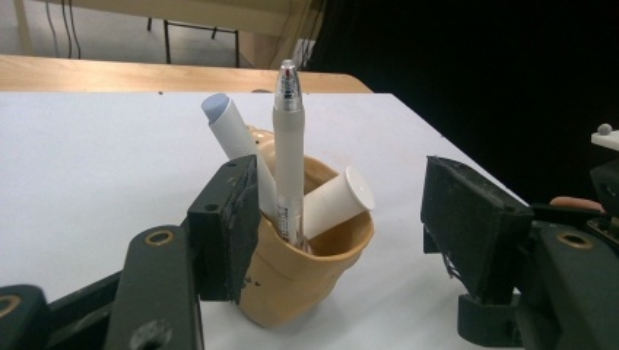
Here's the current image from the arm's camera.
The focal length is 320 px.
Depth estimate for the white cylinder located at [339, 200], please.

167 mm

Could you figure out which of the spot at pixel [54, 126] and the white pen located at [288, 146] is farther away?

the spot at pixel [54, 126]

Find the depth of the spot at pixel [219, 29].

2142 mm

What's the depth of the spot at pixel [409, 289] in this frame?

252 mm

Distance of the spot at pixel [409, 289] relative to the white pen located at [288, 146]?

189 mm

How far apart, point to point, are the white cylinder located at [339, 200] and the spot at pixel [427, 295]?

143 mm

